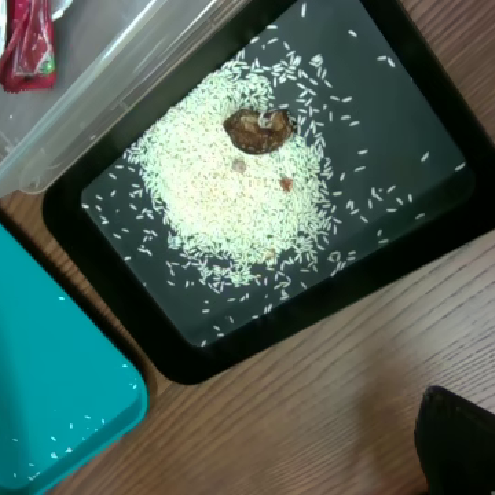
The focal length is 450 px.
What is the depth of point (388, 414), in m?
0.353
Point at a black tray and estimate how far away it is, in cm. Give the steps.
Position in the image: (466, 198)
Edges: (101, 295), (440, 69)
Size in the image = sqrt((440 - 101)**2 + (295 - 69)**2) = 407 px
Physical size ~ 28.4 cm
Distance from the camera = focal length * physical size / size in the image = 450 * 28.4 / 407 = 31.4 cm
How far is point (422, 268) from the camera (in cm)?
30.9
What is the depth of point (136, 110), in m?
0.326
